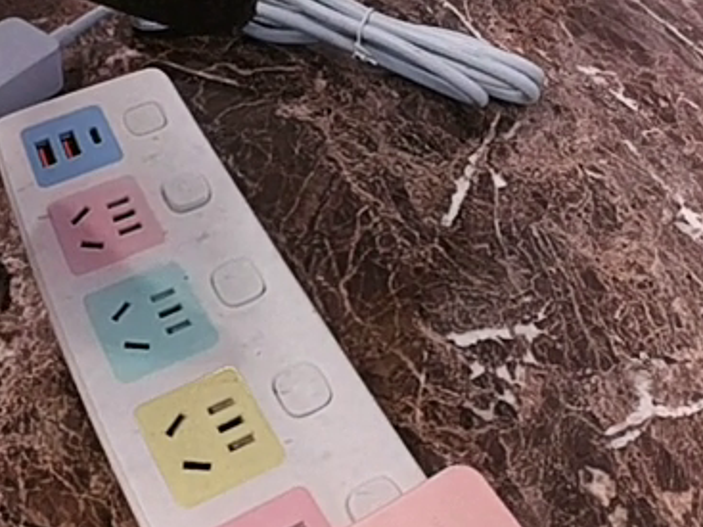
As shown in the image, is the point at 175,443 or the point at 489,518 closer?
the point at 489,518

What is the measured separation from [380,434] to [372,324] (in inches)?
2.43

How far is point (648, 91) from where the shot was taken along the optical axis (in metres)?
0.37

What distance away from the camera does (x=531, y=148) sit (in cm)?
31.5

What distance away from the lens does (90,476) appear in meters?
0.19

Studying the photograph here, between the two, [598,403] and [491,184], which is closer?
[598,403]

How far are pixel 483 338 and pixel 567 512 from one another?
0.241ft

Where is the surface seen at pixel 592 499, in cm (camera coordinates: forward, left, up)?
(21.5, -8.7, -8.5)

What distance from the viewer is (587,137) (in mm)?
328

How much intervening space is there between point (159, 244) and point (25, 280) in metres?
0.06

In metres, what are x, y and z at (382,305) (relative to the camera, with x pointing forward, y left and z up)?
(0.248, -0.012, -0.016)

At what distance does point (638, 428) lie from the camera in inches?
9.23

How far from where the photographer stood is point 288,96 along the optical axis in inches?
12.08

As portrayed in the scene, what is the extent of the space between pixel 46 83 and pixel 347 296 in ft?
0.56

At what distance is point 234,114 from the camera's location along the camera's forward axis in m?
0.29

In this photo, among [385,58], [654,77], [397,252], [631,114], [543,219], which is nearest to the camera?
[397,252]

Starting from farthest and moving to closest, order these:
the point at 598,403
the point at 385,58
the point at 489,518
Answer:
the point at 385,58, the point at 598,403, the point at 489,518

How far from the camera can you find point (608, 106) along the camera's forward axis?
0.35 metres

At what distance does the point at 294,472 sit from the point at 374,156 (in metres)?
0.16

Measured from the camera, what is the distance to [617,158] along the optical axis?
324mm

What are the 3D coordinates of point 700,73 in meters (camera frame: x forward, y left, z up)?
(0.395, -0.239, 0.130)

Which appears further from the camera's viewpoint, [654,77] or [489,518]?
[654,77]

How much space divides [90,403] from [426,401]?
114 mm
